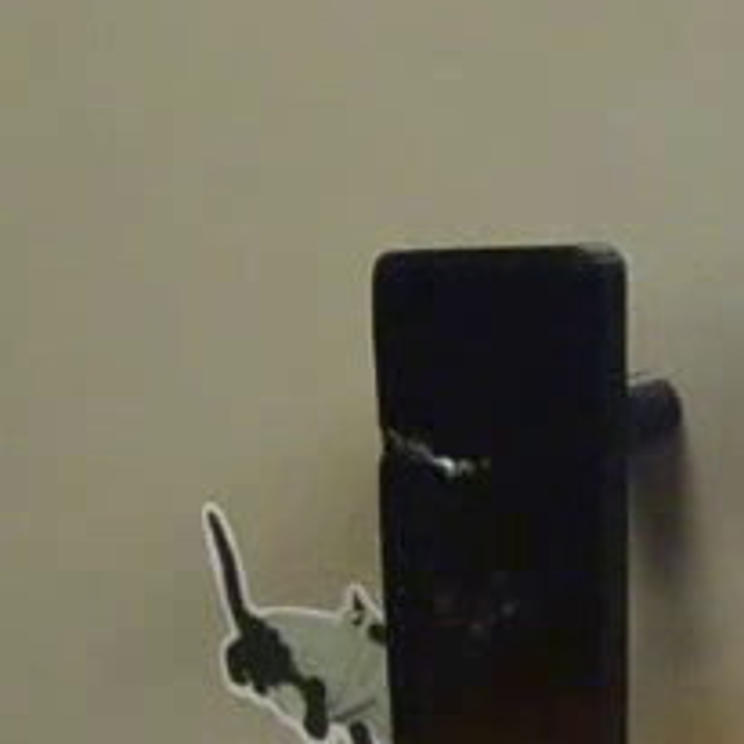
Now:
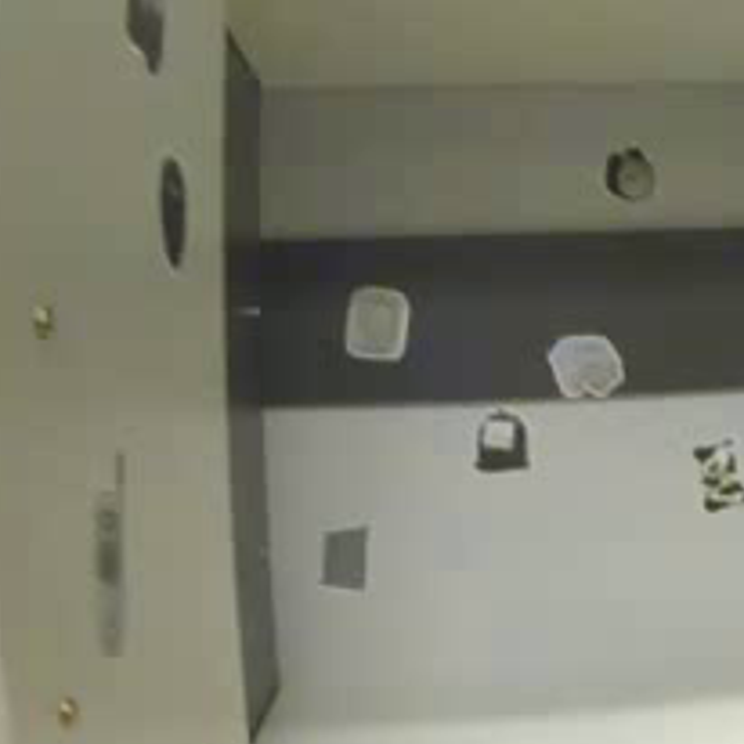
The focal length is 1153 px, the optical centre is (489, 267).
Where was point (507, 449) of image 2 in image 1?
hidden
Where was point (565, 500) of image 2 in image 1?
hidden
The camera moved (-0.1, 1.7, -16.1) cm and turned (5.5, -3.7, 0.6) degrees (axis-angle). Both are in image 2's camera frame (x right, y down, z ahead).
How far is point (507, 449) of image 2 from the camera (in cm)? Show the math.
Same point in image 1: hidden, so can't triangulate
Estimated depth ≈ 75.1 cm
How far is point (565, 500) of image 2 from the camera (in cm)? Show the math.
Same point in image 1: hidden, so can't triangulate
Estimated depth ≈ 75.3 cm
